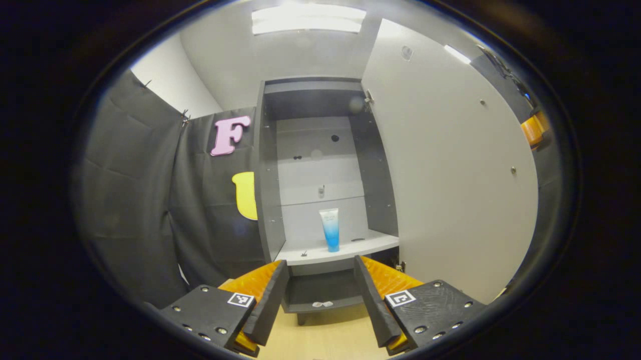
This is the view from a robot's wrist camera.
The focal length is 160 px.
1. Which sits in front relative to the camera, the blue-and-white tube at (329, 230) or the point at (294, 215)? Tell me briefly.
Going with the blue-and-white tube at (329, 230).
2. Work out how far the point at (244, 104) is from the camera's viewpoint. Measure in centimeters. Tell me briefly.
It's roughly 226.7 cm from the lens.
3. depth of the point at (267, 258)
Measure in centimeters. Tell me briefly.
That's 33.6 cm.
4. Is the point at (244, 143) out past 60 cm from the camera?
yes
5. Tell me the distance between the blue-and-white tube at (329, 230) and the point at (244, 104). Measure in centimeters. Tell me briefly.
It comes to 282.7 cm.
